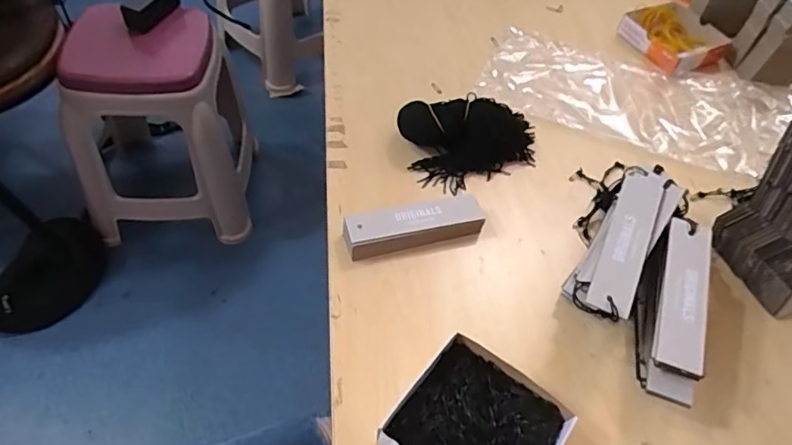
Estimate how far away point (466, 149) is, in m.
0.543
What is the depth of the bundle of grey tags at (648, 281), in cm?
42.9
